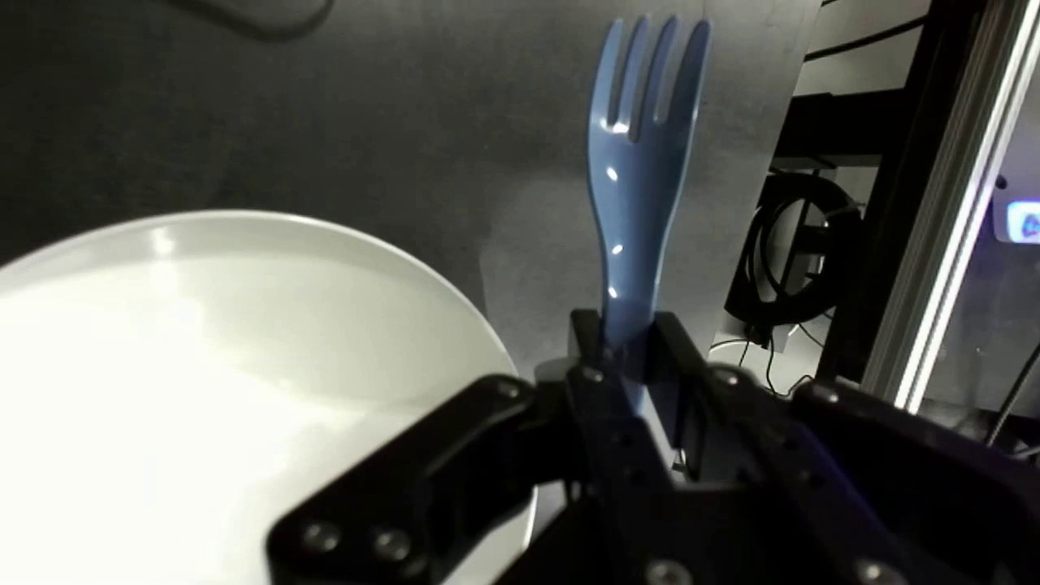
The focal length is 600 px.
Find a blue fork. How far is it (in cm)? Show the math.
Location: (637, 163)
Endpoints: (589, 185), (677, 201)
Size in pixels = sqrt((677 - 589)**2 + (201 - 185)**2) = 89 px
Real size ~ 2.4 cm
Distance from the camera = focal length * real size / size in pixels = 600 * 2.4 / 89 = 16.2 cm
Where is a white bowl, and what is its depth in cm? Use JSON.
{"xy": [232, 342], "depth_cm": 19.6}
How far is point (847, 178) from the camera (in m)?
0.646
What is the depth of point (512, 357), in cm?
27.4
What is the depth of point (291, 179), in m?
0.221
